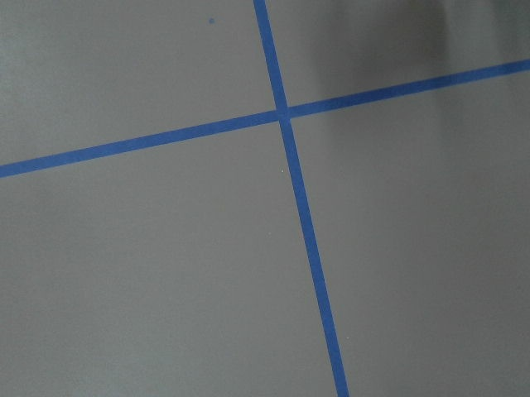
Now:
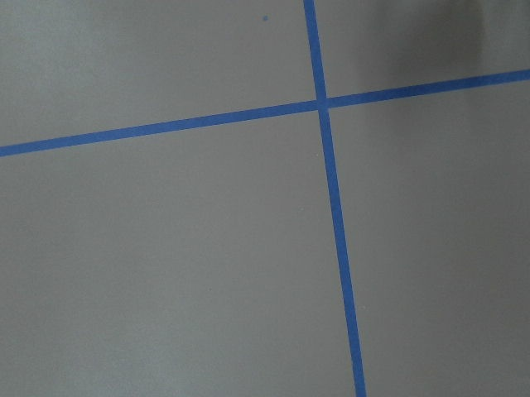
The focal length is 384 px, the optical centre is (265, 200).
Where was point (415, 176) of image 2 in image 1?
[389, 186]
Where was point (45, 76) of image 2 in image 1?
out of view
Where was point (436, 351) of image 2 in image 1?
[428, 375]
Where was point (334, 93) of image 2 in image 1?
[295, 102]
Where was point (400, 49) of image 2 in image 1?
[362, 50]
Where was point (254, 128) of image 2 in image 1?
[209, 145]
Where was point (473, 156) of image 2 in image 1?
[448, 161]
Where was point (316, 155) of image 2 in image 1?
[281, 170]
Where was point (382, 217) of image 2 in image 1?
[358, 234]
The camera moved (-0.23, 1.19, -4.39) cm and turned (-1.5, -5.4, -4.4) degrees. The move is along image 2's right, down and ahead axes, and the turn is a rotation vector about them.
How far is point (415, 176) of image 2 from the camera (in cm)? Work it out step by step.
In image 1: (389, 186)
Lens distortion: small
With the camera's turn undone = (389, 186) rotated by (1.5, 5.4, 4.4) degrees = (432, 187)
Parallax in x = 432 - 415 = 17 px
Pixels from centre = 432 - 265 = 167 px
Depth = (focal length * move right - pixels from centre * move ahead) / parallax = (384 * (-0.23) - 167 * (-4.39)) / 17 = (-88.32 - (-733.13)) / 17 = 644.81 / 17 = 37.9 cm
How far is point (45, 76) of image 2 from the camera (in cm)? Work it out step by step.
In image 1: out of view, so can't triangulate
Depth by eye ~ 39.4 cm
